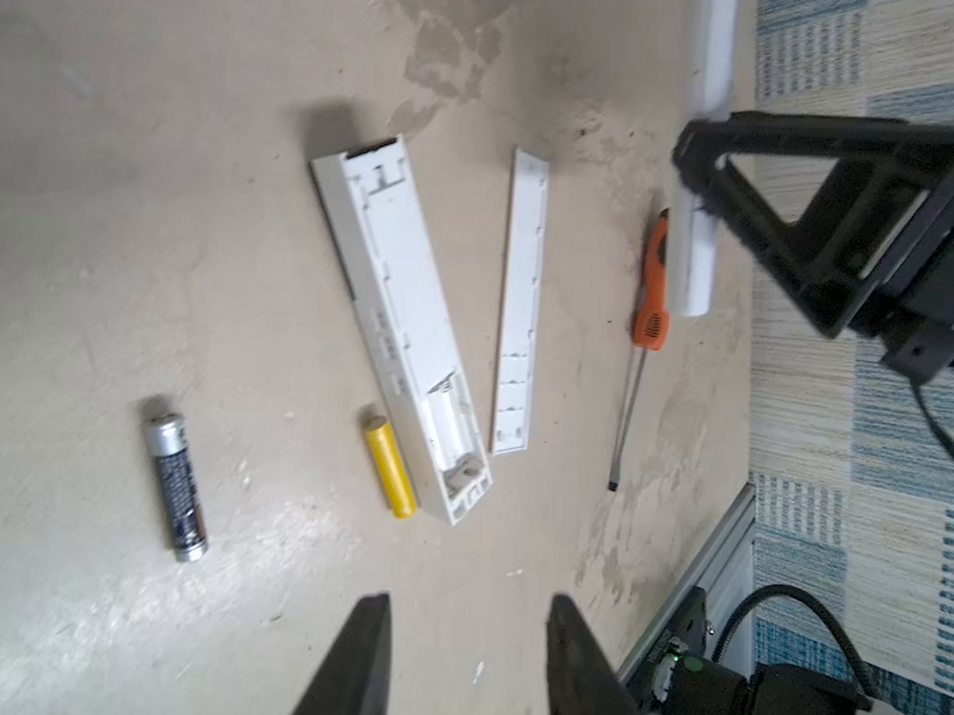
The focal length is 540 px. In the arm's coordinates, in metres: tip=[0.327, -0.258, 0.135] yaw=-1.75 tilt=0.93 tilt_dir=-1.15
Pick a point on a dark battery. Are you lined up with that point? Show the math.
Dark battery: at (167, 429)
Going straight down, the gripper lands at: (200, 497)
Error right in the picture ≈ -0.010 m
Error up in the picture ≈ 0.021 m
Picture right, in the arm's axes = (cos(yaw), sin(yaw)) = (cos(-1.75), sin(-1.75)) = (-0.178, -0.984)
Picture up, in the arm's axes = (-sin(yaw), cos(yaw)) = (0.984, -0.178)
Move = error right × picture right + error up × picture up = -0.010 × (-0.178, -0.984) + 0.021 × (0.984, -0.178) = (0.022, 0.006) m
Goal = tip + move = (0.327, -0.258) + (0.022, 0.006) = (0.349, -0.252) m
Length of the move = √(0.022² + 0.006²) = 0.023 m
Lined up (within 0.02 m)? 0.023 ≥ 0.02, so no
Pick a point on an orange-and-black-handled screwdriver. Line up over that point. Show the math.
Orange-and-black-handled screwdriver: at (648, 336)
Going straight down, the gripper lands at: (200, 497)
Error right in the picture ≈ 0.312 m
Error up in the picture ≈ 0.040 m
Picture right, in the arm's axes = (cos(yaw), sin(yaw)) = (cos(-1.75), sin(-1.75)) = (-0.178, -0.984)
Picture up, in the arm's axes = (-sin(yaw), cos(yaw)) = (0.984, -0.178)
Move = error right × picture right + error up × picture up = 0.312 × (-0.178, -0.984) + 0.040 × (0.984, -0.178) = (-0.016, -0.314) m
Goal = tip + move = (0.327, -0.258) + (-0.016, -0.314) = (0.311, -0.572) m
Length of the move = √((-0.016)² + (-0.314)²) = 0.314 m
Lined up before moving (within 0.02 m)? 0.314 ≥ 0.02, so no
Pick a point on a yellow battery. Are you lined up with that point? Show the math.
Yellow battery: at (376, 429)
Going straight down, the gripper lands at: (200, 497)
Error right in the picture ≈ 0.067 m
Error up in the picture ≈ 0.010 m
Picture right, in the arm's axes = (cos(yaw), sin(yaw)) = (cos(-1.75), sin(-1.75)) = (-0.178, -0.984)
Picture up, in the arm's axes = (-sin(yaw), cos(yaw)) = (0.984, -0.178)
Move = error right × picture right + error up × picture up = 0.067 × (-0.178, -0.984) + 0.010 × (0.984, -0.178) = (-0.002, -0.068) m
Goal = tip + move = (0.327, -0.258) + (-0.002, -0.068) = (0.325, -0.326) m
Length of the move = √((-0.002)² + (-0.068)²) = 0.068 m
Lined up (within 0.02 m)? 0.068 ≥ 0.02, so no
